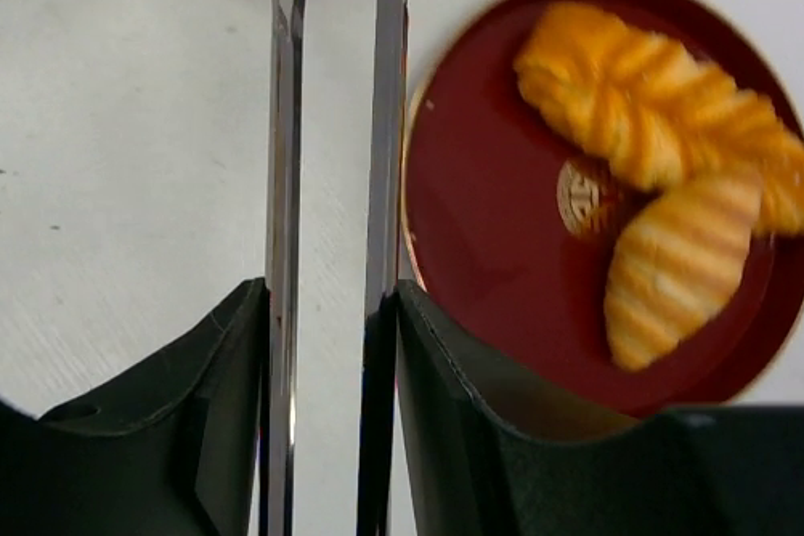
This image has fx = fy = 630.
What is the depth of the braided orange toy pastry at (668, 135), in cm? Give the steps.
Physical size ≈ 9.7 cm
Opposite edges: (638, 188), (712, 62)
Apparent size = √((712 − 638)² + (188 − 62)²) = 146 px
Distance = focal length × physical size / apparent size = 630 × 9.7 / 146 = 41.9 cm
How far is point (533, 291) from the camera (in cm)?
40.6
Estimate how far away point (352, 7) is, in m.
0.41
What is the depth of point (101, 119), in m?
0.37
